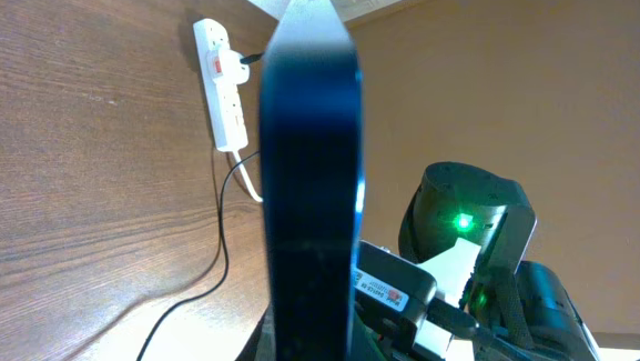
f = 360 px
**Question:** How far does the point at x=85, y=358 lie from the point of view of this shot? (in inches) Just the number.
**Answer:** 13.0

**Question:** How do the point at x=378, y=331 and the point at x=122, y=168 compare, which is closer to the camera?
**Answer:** point at x=378, y=331

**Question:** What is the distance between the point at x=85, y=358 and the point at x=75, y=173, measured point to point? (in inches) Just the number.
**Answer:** 6.9

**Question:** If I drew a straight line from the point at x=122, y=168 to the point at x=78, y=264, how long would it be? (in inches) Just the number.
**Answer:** 4.5

